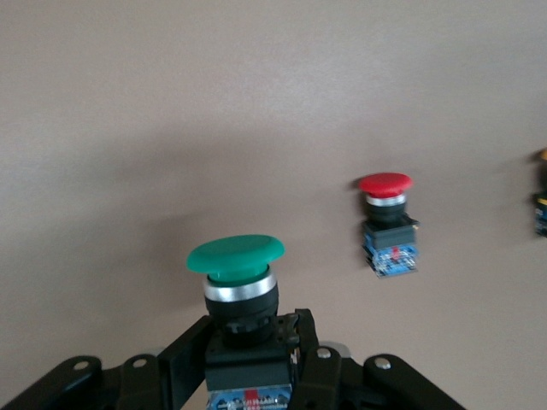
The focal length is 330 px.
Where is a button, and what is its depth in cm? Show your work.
Pixel: (235, 256)
Opposite edges: (186, 263), (283, 253)
Apparent span = √((283 − 186)² + (263 − 253)²) = 98 px
Real span ≈ 3.8 cm
Depth = focal length × real span / apparent span = 330 × 3.8 / 98 = 12.8 cm
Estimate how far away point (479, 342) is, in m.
0.313
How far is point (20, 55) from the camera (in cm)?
22.2
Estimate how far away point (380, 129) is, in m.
0.253
